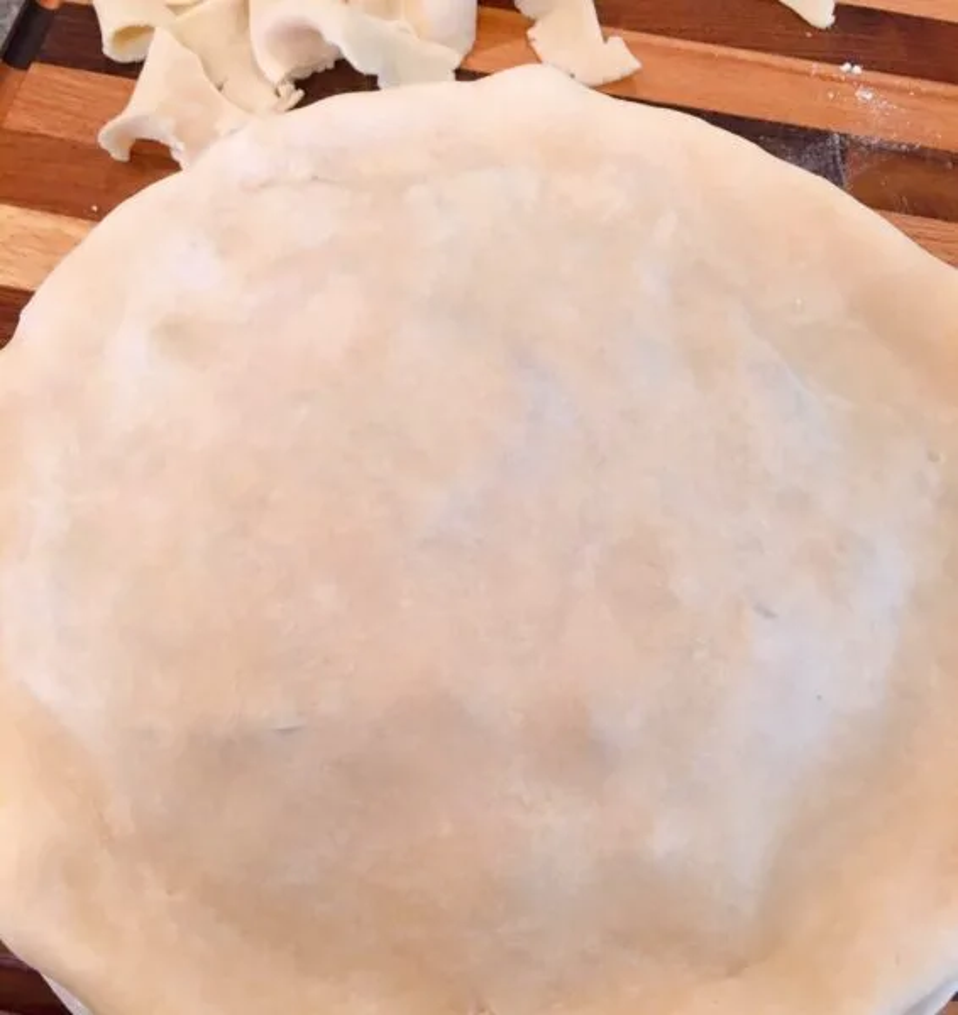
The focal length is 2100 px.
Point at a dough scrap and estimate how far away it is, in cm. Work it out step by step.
Pixel: (171, 105)
Opposite edges: (107, 151), (209, 78)
Span in the image = √((209 - 107)² + (151 - 78)²) = 125 px
Physical span ≈ 3.6 cm
Distance = focal length × physical span / span in the image = 2100 × 3.6 / 125 = 60.5 cm
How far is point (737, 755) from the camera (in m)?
0.46
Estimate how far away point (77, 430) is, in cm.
49.0
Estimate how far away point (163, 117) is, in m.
0.60
